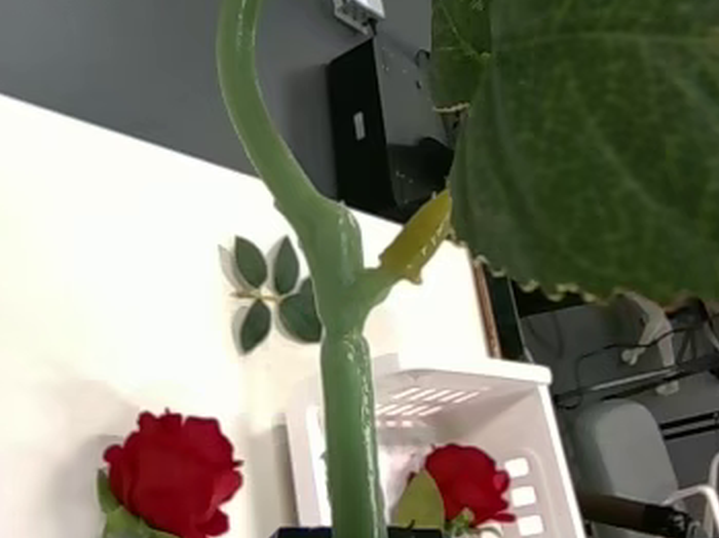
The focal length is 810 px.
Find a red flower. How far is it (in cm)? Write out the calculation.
Pixel: (169, 471)
Opposite edges: (129, 436), (224, 502)
Size in the image = sqrt((224 - 129)**2 + (502 - 436)**2) = 116 px
Physical size ~ 6.8 cm
Distance = focal length * physical size / size in the image = 810 * 6.8 / 116 = 47.5 cm
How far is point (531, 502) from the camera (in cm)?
73.0
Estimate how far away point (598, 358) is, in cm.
338.4
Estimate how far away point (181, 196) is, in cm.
62.9
